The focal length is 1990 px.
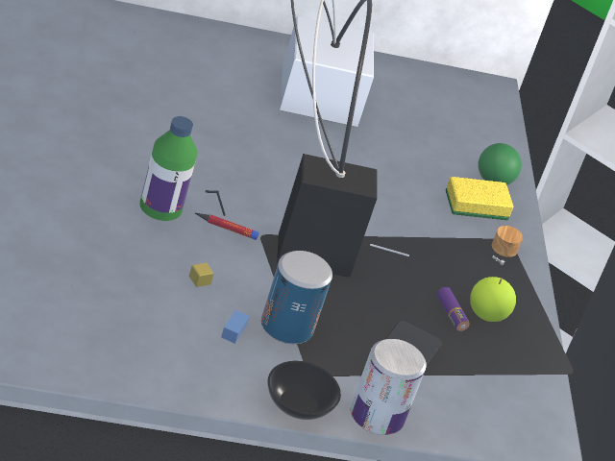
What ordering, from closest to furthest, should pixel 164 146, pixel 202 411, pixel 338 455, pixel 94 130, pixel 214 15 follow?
1. pixel 202 411
2. pixel 164 146
3. pixel 94 130
4. pixel 214 15
5. pixel 338 455

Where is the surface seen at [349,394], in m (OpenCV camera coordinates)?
(0.055, 0.217, 2.628)

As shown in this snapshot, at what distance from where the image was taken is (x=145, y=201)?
2.802 meters

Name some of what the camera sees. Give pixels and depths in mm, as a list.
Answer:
- bottle (169, 172): 2755 mm
- block (234, 327): 2646 mm

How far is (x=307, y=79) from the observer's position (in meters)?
2.694

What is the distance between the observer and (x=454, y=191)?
298.8cm

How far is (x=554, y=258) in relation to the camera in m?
4.069

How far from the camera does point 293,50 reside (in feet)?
10.042

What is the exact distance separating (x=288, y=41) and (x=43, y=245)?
70.5cm

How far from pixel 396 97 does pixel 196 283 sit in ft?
2.063

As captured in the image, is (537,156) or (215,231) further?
(537,156)

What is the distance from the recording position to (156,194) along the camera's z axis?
2783 mm

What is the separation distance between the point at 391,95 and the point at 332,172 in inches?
19.02

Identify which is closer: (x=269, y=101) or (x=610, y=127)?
(x=269, y=101)

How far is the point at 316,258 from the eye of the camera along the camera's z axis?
2651mm

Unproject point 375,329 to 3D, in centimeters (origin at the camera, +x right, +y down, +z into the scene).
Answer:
(9.3, 13.7, 274.0)

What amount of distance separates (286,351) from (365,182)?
262mm

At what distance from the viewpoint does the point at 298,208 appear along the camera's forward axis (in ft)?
8.976
